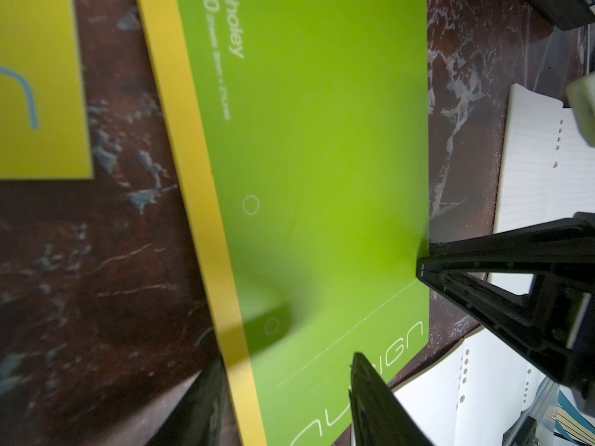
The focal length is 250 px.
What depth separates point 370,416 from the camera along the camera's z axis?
0.242ft

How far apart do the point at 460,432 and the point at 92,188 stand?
1.221ft

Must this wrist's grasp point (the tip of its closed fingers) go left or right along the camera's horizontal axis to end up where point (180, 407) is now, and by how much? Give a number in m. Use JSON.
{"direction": "left", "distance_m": 0.028}

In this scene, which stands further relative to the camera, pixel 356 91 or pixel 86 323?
pixel 356 91

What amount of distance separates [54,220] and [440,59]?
212 millimetres

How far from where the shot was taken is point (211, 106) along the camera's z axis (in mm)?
84

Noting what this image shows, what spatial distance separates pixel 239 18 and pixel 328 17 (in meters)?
0.042

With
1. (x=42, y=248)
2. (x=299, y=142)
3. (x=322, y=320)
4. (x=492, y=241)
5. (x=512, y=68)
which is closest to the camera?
(x=42, y=248)

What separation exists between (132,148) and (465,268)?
183 millimetres

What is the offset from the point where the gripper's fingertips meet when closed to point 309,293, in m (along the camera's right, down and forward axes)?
(0.010, -0.018, 0.024)

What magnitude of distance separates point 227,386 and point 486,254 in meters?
0.157

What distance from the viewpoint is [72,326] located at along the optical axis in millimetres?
73

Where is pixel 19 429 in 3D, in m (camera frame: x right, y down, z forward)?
(-0.081, 0.056, 0.069)

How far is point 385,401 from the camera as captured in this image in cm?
7.0

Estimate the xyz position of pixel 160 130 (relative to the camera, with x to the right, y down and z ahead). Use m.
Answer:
(-0.045, -0.029, 0.080)

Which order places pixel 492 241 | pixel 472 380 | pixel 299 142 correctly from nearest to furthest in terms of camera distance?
pixel 299 142
pixel 492 241
pixel 472 380

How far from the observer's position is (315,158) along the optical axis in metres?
0.111

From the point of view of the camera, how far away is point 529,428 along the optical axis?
1.404 feet

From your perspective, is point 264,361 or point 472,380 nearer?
point 264,361

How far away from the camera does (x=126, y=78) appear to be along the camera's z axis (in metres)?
0.073

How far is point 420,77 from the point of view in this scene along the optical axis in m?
0.150

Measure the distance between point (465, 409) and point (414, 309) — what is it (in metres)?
0.174

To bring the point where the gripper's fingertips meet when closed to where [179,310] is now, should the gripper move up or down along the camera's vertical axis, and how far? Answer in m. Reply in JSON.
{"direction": "up", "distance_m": 0.020}

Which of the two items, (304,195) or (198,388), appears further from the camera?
(304,195)

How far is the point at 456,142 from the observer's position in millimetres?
190

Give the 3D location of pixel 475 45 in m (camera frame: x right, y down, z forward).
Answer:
(0.130, -0.122, 0.187)

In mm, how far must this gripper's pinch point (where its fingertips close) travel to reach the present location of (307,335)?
28
